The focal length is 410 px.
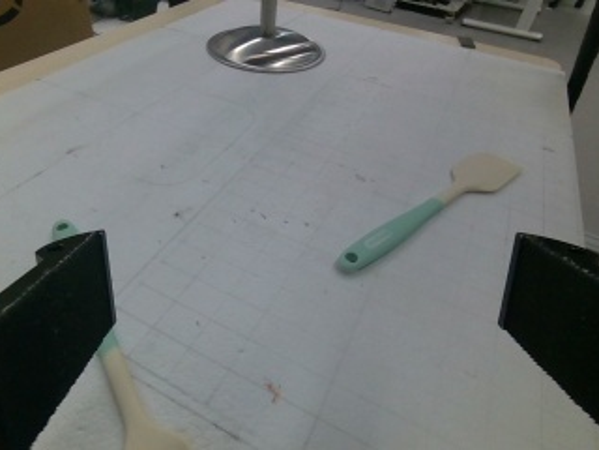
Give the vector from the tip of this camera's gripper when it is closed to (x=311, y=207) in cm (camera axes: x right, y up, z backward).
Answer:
(0.8, 2.0, -18.2)

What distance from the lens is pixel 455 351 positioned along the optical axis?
0.223 metres

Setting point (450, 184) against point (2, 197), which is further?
point (450, 184)

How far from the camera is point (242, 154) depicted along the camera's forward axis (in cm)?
33.6

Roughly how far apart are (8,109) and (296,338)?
0.337m

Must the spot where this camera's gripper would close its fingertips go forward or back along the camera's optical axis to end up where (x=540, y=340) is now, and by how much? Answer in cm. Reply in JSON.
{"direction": "back", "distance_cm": 3.1}

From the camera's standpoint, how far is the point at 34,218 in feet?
0.834

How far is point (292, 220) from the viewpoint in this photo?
284mm

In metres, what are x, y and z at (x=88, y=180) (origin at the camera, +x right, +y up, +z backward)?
(-0.156, 0.033, -0.288)

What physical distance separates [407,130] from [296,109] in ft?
0.353

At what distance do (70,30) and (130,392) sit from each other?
184.3cm

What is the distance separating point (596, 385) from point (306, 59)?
481mm

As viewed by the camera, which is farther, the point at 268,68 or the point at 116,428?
the point at 268,68

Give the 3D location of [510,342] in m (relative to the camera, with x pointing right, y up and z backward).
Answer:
(0.115, -0.064, -0.232)

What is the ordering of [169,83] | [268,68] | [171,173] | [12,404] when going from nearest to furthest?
[12,404]
[171,173]
[169,83]
[268,68]

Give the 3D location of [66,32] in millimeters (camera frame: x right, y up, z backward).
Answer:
(-939, 775, -1554)

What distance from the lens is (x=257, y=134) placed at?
1.184 ft

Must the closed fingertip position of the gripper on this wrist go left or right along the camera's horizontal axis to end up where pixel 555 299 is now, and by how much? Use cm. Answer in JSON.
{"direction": "right", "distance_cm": 4.8}

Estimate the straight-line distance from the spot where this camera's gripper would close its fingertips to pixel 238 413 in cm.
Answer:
10.9

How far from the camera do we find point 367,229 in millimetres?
286

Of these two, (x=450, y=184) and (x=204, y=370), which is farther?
(x=450, y=184)

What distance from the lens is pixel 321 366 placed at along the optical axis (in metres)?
0.206

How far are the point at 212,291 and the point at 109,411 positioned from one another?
8.0 centimetres

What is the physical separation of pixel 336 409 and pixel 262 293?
2.93 inches

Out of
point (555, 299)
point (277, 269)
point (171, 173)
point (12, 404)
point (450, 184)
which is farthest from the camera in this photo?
point (450, 184)

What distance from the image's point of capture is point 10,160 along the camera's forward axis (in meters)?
0.295

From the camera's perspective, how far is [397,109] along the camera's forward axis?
0.427 m
